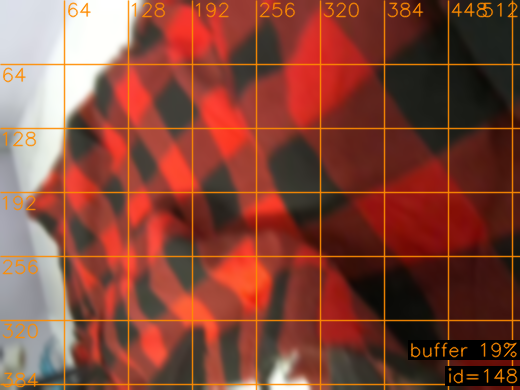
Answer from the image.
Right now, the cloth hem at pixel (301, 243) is 63 millimetres from the gripper tips.
